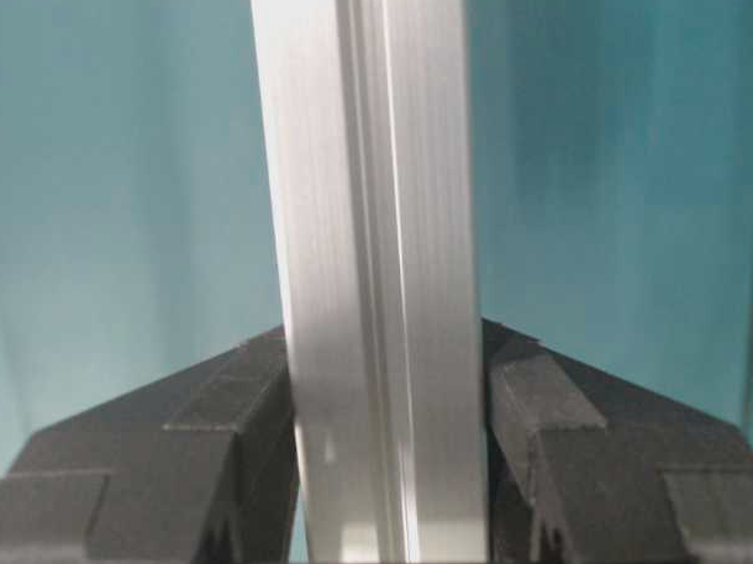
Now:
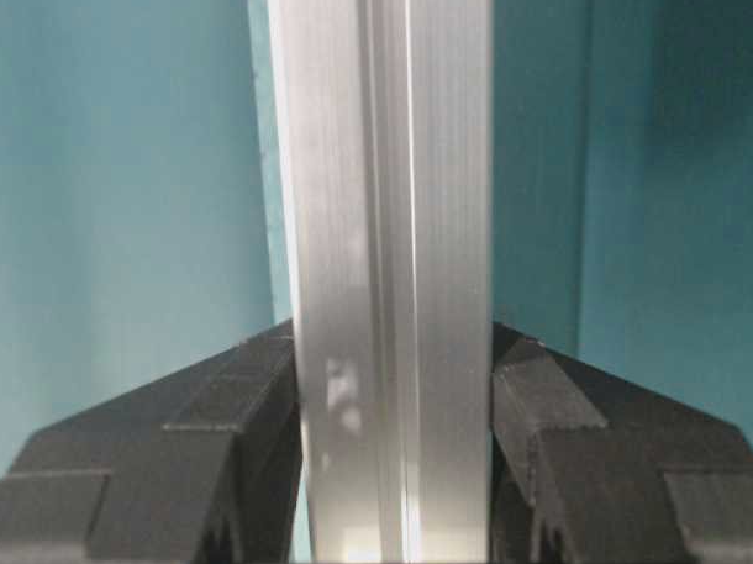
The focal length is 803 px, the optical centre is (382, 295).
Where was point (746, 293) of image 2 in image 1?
[616, 189]
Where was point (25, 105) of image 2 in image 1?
[150, 70]
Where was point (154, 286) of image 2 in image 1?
[229, 189]
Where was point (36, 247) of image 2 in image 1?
[153, 163]
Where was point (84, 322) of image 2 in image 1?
[183, 214]
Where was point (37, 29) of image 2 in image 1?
[160, 21]
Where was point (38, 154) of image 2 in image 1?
[157, 102]
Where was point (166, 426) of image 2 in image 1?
on the gripper
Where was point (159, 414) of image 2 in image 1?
on the gripper
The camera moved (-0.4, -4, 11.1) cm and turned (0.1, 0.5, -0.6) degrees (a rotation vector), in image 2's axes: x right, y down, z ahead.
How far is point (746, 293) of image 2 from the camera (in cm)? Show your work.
Same point in image 1: (616, 189)
Lens distortion: small
Without the rotation = (616, 189) rotated by (-0.1, -0.5, 0.6) degrees = (609, 193)
Parallax in x = 609 - 746 = -137 px
Pixels from centre = 609 - 382 = 227 px
Depth = (focal length * move right - pixels from centre * move ahead) / parallax = (803 * (-0.4) - 227 * 11.1) / (-137) = (-321.2 - 2519.7) / (-137) = -2840.9 / (-137) = 20.7 cm
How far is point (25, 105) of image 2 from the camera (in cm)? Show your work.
Same point in image 1: (150, 70)
Lens distortion: small
Without the rotation = (150, 70) rotated by (-0.1, -0.5, 0.6) degrees = (145, 68)
Parallax in x = 145 - 25 = 120 px
Pixels from centre = 145 - 382 = -237 px
Depth = (focal length * move right - pixels from centre * move ahead) / parallax = (803 * (-0.4) - (-237) * 11.1) / 120 = (-321.2 - (-2630.7)) / 120 = 2309.5 / 120 = 19.2 cm
